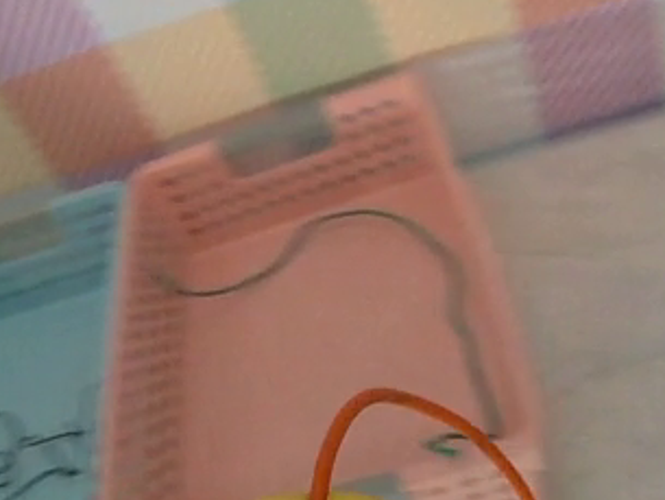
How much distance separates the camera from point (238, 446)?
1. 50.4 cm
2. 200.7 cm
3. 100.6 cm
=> 1.
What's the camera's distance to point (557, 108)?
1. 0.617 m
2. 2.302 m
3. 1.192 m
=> 1.
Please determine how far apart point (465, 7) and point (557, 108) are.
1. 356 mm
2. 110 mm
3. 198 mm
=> 2.
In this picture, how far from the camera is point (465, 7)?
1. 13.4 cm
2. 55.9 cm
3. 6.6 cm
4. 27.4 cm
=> 2.
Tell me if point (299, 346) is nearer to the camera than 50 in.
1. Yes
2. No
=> 1.
